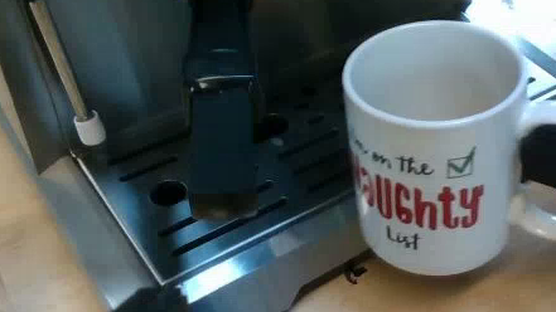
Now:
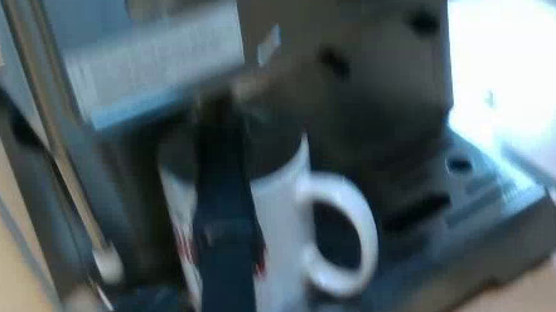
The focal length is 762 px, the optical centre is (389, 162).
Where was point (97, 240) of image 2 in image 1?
[79, 103]
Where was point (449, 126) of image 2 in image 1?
[467, 18]
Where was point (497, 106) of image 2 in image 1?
[515, 4]
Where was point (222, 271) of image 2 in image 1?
[217, 126]
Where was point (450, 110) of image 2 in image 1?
out of view
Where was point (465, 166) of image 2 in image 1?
hidden
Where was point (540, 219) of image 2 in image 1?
out of view
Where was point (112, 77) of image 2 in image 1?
out of view
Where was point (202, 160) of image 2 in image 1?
[197, 6]
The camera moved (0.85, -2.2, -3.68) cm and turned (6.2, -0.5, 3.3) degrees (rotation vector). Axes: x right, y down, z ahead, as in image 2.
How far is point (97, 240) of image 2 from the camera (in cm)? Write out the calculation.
Match in image 1: (79, 103)
Lens distortion: small
Corrected for the turn = (79, 103) rotated by (-6.2, 0.5, -3.3) degrees = (87, 203)
Parallax in y = 203 - 240 = -37 px
Pixels from centre = 203 - 162 = 41 px
Depth = (focal length × move down - pixels from centre × move ahead) / parallax = (762 × (-2.2) - 41 × (-3.68)) / (-37) = (-1676.4 - (-150.88)) / (-37) = -1525.52 / (-37) = 41.2 cm
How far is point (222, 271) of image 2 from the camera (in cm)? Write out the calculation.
Match in image 1: (217, 126)
Lens distortion: small
Corrected for the turn = (217, 126) rotated by (-6.2, 0.5, -3.3) degrees = (224, 218)
Parallax in y = 218 - 271 = -53 px
Pixels from centre = 218 - 162 = 56 px
Depth = (focal length × move down - pixels from centre × move ahead) / parallax = (762 × (-2.2) - 56 × (-3.68)) / (-53) = (-1676.4 - (-206.08)) / (-53) = -1470.32 / (-53) = 27.7 cm
